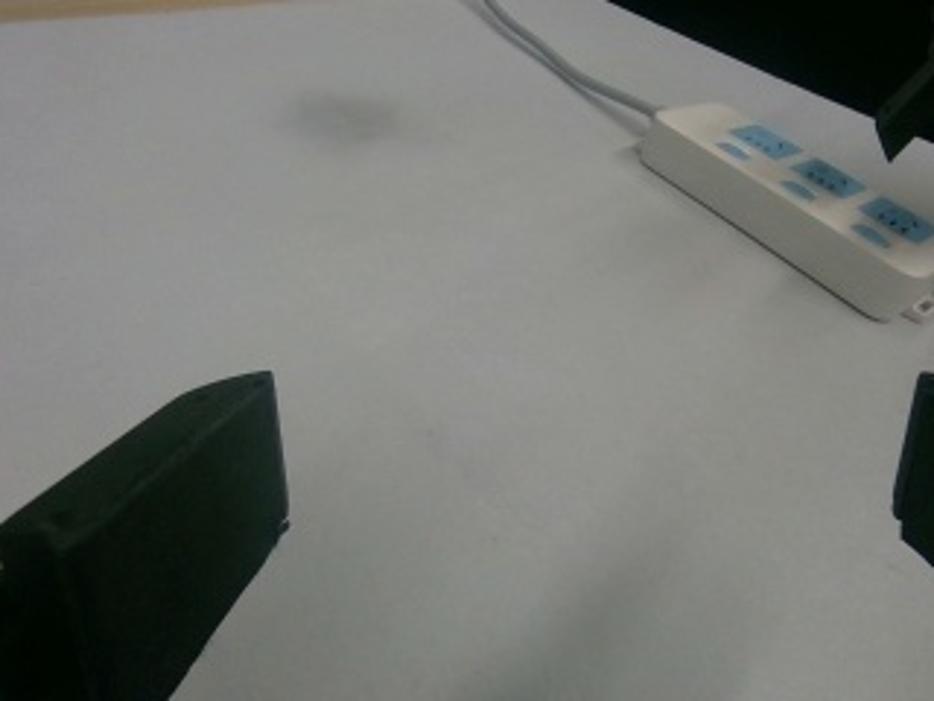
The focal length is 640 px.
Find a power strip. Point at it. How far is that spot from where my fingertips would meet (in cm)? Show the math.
Where the fingertips would meet: at (585, 393), depth ≈ 11.4 cm
Power strip: at (874, 252), depth ≈ 29.0 cm
Forward = object depth - fingertip depth = 29.0 - 11.4 = 17.6 cm
Right of the fingertips ≈ 14.8 cm
Down from the fingertips ≈ -5.3 cm
Total distance = sqrt(forward^2 + right^2 + down^2) = sqrt(17.6^2 + 14.8^2 + (-5.3)^2) = 23.6 cm
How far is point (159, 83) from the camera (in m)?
0.318
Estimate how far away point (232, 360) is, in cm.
20.3
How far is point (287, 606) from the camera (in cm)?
15.3
